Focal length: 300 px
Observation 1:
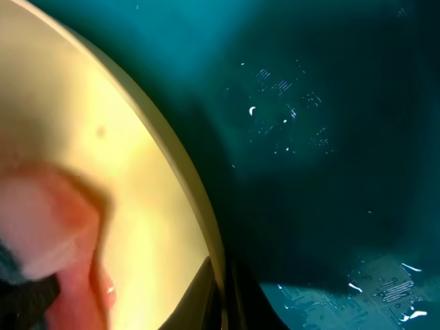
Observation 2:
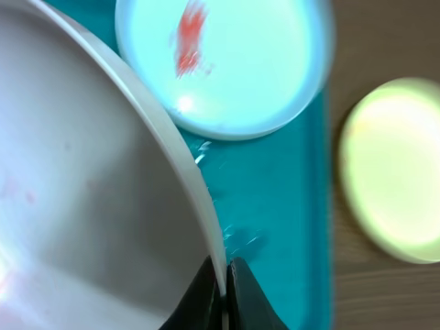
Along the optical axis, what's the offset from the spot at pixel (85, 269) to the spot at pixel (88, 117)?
Approx. -3cm.
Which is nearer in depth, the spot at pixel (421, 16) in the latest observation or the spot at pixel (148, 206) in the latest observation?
The spot at pixel (148, 206) in the latest observation.
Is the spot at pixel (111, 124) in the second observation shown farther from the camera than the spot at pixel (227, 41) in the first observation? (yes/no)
Yes.
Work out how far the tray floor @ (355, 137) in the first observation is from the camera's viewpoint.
Approx. 7cm.
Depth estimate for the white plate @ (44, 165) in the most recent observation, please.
Approx. 13cm.
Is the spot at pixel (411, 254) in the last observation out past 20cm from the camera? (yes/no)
Yes.
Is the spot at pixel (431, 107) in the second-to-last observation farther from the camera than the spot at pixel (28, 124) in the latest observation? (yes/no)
No.
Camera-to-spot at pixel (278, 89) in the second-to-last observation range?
Approx. 8cm.
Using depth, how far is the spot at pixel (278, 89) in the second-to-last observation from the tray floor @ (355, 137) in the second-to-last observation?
Approx. 2cm.
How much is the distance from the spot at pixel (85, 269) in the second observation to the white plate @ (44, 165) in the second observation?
Approx. 5cm.
